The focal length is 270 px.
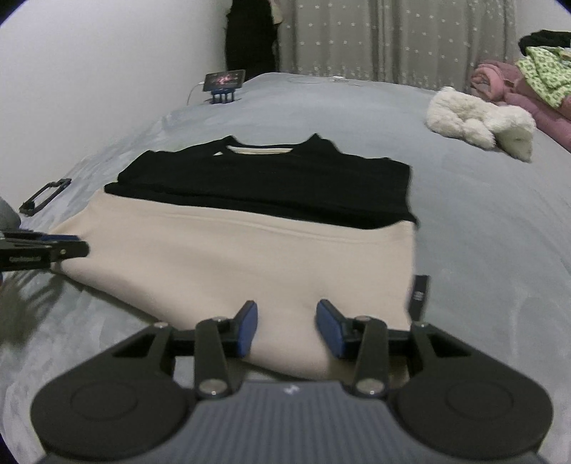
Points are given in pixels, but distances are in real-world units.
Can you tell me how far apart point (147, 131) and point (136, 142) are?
85 mm

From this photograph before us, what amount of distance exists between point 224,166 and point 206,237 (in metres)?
0.15

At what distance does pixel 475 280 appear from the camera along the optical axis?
0.18m

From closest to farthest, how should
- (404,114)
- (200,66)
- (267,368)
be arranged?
(267,368)
(404,114)
(200,66)

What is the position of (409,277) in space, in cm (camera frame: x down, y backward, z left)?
(2.0, -15.8, -7.6)

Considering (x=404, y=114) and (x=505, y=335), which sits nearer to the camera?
(x=505, y=335)

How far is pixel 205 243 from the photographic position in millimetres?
210

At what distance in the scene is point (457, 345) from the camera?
0.07 meters

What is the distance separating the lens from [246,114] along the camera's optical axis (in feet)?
2.04

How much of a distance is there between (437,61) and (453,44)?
25.8 centimetres

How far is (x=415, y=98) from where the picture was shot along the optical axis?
2.703 feet

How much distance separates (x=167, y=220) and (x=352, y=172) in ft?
0.69

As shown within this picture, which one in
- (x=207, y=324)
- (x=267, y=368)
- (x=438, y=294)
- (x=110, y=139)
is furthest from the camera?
(x=110, y=139)

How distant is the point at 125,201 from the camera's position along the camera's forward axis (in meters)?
0.28

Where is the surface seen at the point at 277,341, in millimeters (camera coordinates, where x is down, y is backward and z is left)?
(48, -130, 7)

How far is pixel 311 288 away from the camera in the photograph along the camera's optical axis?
160 millimetres

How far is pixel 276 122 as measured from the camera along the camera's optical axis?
529mm

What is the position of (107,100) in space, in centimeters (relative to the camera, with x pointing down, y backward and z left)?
(-78.1, -100.9, 98.2)

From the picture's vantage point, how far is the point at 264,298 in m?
0.15

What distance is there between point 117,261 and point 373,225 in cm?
22.5

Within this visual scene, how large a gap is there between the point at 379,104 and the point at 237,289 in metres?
0.76

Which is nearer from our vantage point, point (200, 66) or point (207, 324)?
point (207, 324)

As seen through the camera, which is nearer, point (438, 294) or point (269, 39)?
point (438, 294)
